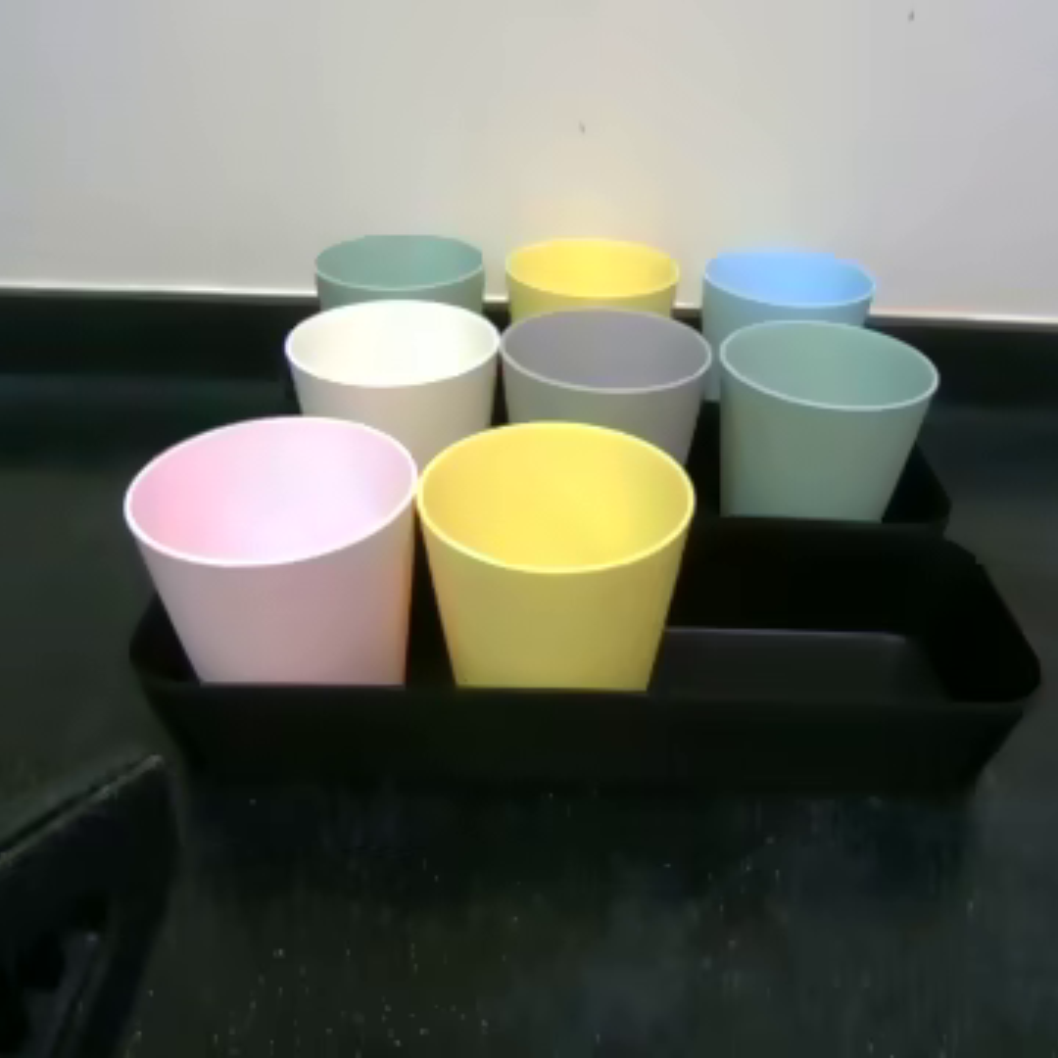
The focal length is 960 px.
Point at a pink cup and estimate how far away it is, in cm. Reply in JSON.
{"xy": [268, 504], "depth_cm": 29.0}
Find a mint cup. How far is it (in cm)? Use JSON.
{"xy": [839, 442], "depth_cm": 32.2}
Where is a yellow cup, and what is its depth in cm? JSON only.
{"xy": [556, 501], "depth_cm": 29.3}
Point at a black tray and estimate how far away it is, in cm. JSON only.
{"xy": [865, 592], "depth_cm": 32.8}
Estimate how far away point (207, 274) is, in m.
0.48
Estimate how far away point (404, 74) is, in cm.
42.1
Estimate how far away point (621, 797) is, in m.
0.28
